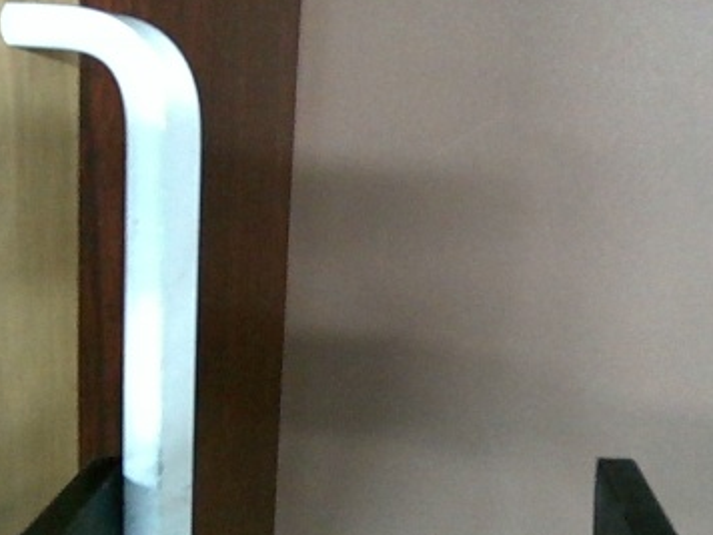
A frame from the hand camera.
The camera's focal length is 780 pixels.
In the camera on the hand, the handle is how much up or down from the gripper center line?
A) down 8.9 centimetres
B) up 8.9 centimetres
Answer: B
Right or left: which way to slide the gripper toward the handle?
A) left
B) right
Answer: A
